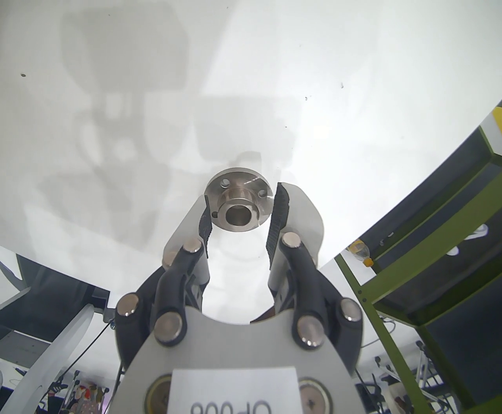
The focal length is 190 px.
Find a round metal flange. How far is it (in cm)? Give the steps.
Position in the image: (238, 196)
Edges: (231, 168), (249, 230)
Span in the image = sqrt((249 - 231)**2 + (230 - 168)**2) = 65 px
Physical span ~ 4.6 cm
Depth = focal length * physical span / span in the image = 190 * 4.6 / 65 = 13.4 cm
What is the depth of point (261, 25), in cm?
9.6
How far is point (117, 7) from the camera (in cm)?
8.9
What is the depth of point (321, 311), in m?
0.062
